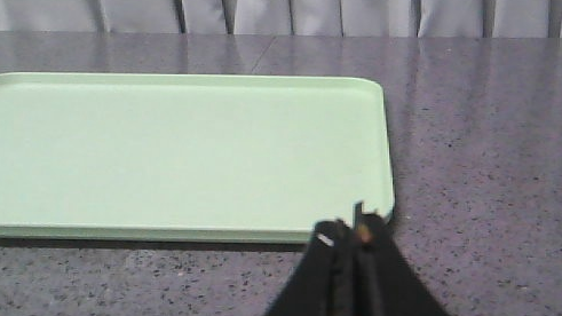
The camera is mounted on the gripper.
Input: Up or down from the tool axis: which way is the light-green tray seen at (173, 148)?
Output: down
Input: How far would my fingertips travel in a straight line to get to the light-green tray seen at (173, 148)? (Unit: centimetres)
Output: around 31.5 centimeters
